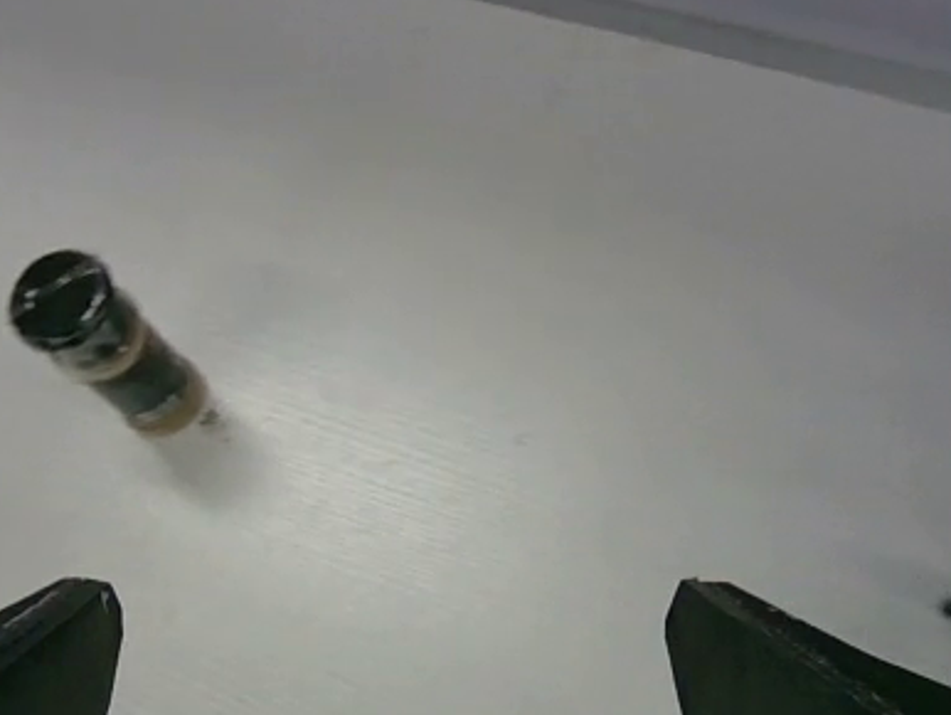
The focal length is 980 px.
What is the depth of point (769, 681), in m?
0.109
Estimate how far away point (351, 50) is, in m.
0.500
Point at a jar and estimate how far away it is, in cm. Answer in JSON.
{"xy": [109, 346], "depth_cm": 36.8}
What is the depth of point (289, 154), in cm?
48.5
